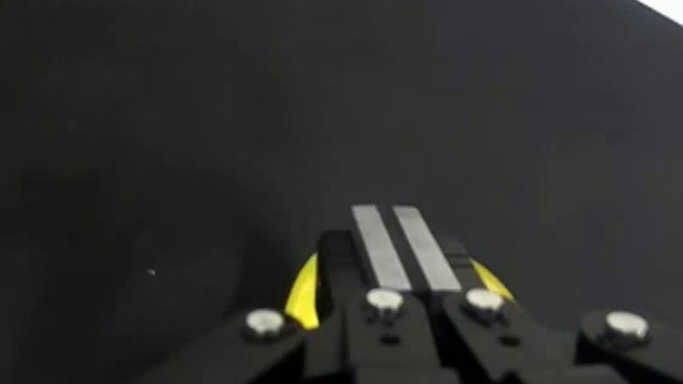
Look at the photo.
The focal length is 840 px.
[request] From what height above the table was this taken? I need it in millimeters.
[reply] The camera is at 209 millimetres.
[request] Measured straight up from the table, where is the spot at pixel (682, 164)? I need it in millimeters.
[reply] It's 0 millimetres up.
